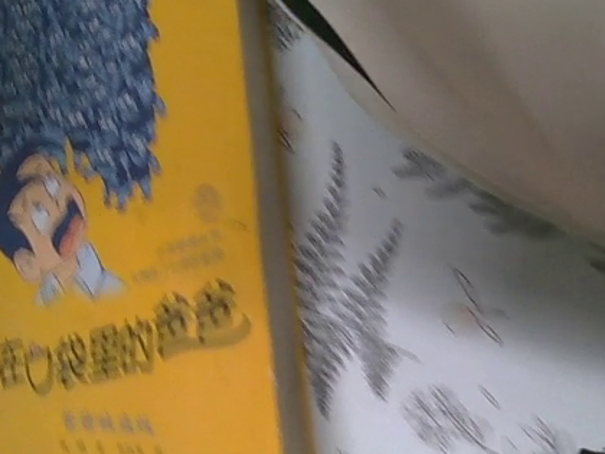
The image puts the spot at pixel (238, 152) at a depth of 0.156 m.
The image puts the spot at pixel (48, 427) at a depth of 0.196 m.
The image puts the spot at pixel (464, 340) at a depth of 0.142 m.
